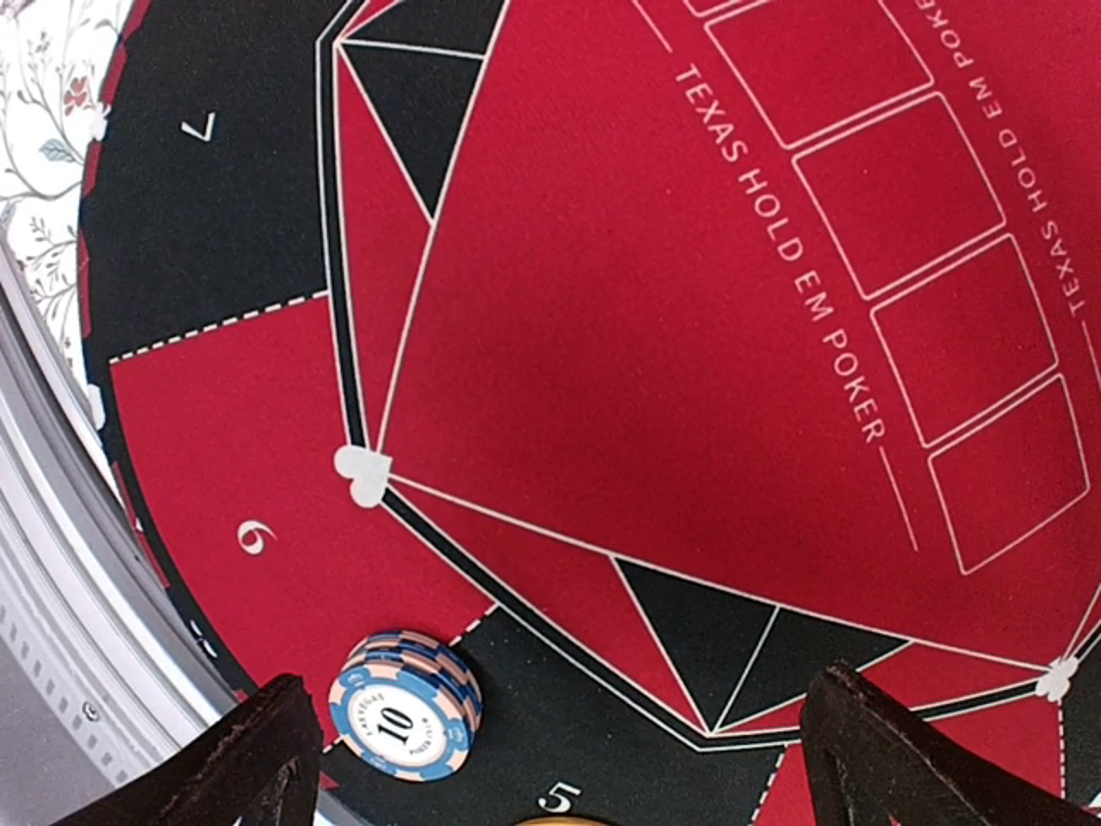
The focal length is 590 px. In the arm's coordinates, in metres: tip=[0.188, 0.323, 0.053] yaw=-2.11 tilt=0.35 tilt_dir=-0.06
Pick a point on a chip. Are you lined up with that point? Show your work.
Chip: at (399, 718)
Spot straight below the gripper: (589, 606)
Error right in the picture ≈ -0.047 m
Error up in the picture ≈ -0.031 m
Picture right, in the arm's axes = (cos(yaw), sin(yaw)) = (cos(-2.11), sin(-2.11)) = (-0.513, -0.858)
Picture up, in the arm's axes = (-sin(yaw), cos(yaw)) = (0.858, -0.513)
Move = error right × picture right + error up × picture up = -0.047 × (-0.513, -0.858) + (-0.031) × (0.858, -0.513) = (-0.002, 0.056) m
New position = tip + move = (0.188, 0.323) + (-0.002, 0.056) = (0.186, 0.379) m
Distance to move = √((-0.002)² + 0.056²) = 0.056 m
Lined up (within 0.02 m)? 0.056 ≥ 0.02, so no
